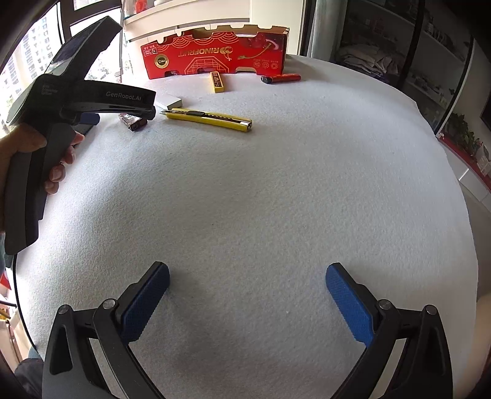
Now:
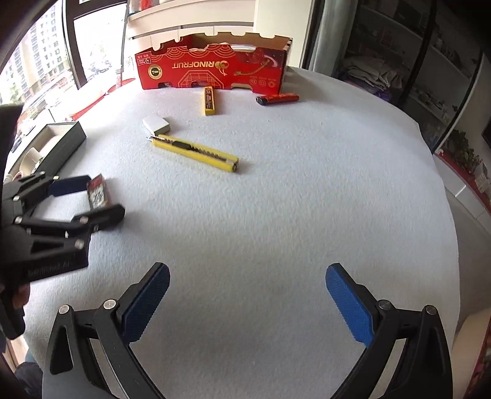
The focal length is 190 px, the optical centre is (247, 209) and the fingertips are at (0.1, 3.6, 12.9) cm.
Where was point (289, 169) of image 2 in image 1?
[299, 130]
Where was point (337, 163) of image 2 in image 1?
[342, 127]
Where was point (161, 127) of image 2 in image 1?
[174, 102]
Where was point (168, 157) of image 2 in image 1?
[182, 125]
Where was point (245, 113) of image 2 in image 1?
[252, 90]
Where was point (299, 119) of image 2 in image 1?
[303, 94]
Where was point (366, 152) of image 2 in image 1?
[369, 120]
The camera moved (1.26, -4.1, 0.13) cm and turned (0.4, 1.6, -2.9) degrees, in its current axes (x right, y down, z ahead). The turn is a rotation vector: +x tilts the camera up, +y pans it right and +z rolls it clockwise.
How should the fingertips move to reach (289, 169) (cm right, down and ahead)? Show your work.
Same point in image 1: (299, 130)
Lens distortion: too large to triangulate
Estimated depth ≈ 18.8 cm
Right of the camera = (x − centre x) × depth / focal length = (289 − 247) × 18.8 / 190 = 4.2 cm
Down from the camera = (y − centre y) × depth / focal length = (169 − 209) × 18.8 / 190 = -4.0 cm
Offset = (right, down, depth) − fingertips = (4.2, -4.0, 18.8) − (0.1, 3.6, 12.9) = (4.1, -7.6, 5.9) cm
Would the fingertips close on that exact spot? no
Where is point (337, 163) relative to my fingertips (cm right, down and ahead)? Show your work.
Same point in image 1: (342, 127)
Lens distortion: too large to triangulate
Estimated depth ≈ 20.0 cm
Right of the camera ≈ 10.5 cm
Down from the camera ≈ -5.4 cm
Offset = (right, down, depth) − fingertips = (10.5, -5.4, 20.0) − (0.1, 3.6, 12.9) = (10.4, -9.0, 7.1) cm
Would the fingertips close on that exact spot? no
